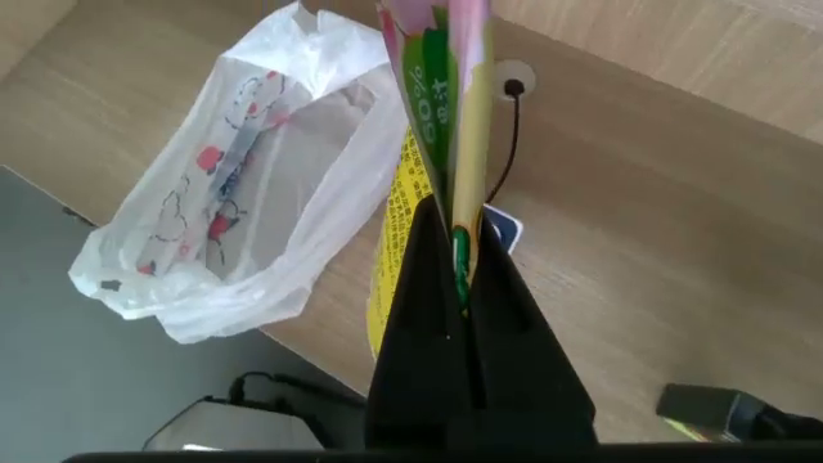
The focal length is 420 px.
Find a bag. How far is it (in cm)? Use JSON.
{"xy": [244, 205], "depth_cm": 48.5}
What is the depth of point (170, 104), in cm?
51.6
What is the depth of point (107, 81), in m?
0.532
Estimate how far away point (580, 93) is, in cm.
50.4
